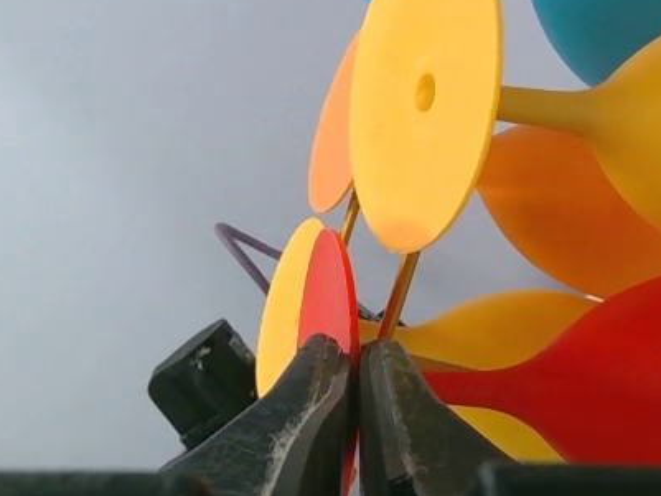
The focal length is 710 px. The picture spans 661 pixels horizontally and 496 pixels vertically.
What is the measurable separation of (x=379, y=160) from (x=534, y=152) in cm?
6.2

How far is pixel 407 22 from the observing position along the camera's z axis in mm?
173

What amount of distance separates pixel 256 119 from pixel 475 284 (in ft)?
1.019

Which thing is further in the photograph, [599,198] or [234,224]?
[234,224]

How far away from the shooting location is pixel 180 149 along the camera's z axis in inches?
27.67

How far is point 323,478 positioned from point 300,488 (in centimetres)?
2.0

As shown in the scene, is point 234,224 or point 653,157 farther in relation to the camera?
point 234,224

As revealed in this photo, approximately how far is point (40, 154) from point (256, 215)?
0.212 metres

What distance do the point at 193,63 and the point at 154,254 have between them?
193mm

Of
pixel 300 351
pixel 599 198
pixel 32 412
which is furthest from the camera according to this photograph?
pixel 32 412

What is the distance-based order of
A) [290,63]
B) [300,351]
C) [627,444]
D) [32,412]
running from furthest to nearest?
[32,412] > [290,63] > [627,444] > [300,351]

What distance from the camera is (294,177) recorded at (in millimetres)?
719

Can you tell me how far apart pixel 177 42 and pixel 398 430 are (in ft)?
2.111

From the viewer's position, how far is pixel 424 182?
15.9 cm

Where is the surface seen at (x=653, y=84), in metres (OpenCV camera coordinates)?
(0.082, -0.041, 0.177)

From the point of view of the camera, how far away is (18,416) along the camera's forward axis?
0.760m

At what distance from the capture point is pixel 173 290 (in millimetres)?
738

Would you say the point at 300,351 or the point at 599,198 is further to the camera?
the point at 599,198

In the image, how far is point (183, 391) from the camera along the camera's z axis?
48.5 cm

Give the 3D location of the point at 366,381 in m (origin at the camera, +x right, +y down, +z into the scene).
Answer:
(0.006, 0.022, 0.117)

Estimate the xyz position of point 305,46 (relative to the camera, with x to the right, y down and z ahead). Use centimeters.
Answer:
(-2.3, -19.3, 68.9)

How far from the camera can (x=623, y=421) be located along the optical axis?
0.160 metres

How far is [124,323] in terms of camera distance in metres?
0.743
